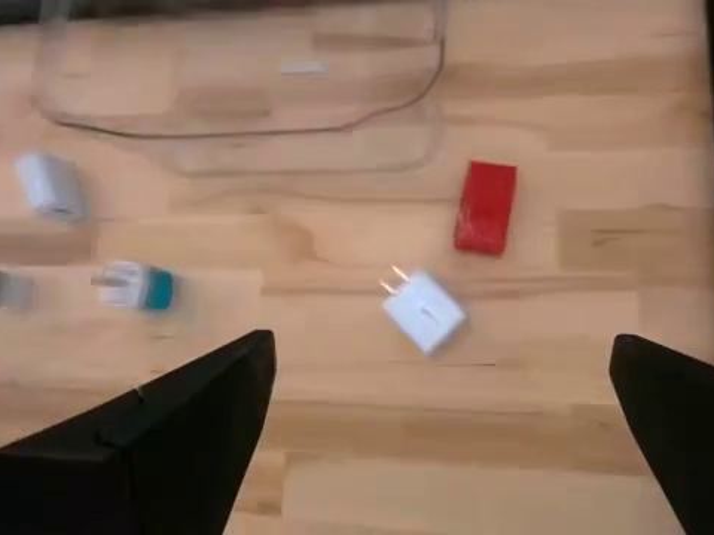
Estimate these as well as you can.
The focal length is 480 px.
depth reading for the red block seen at x=485, y=207: 334 mm
measured depth of the white plug seen at x=423, y=311: 323 mm
3D dist the red block seen at x=485, y=207 to the white plug seen at x=423, y=311: 86 mm
nearer of pixel x=216, y=369 and pixel x=365, y=238: Pixel x=216, y=369
pixel x=115, y=372 depth from viewpoint: 402 mm
pixel x=397, y=318 range from camera: 329 mm
viewer distance to pixel x=299, y=477: 348 mm
lens-to-pixel x=134, y=245 distance: 421 mm
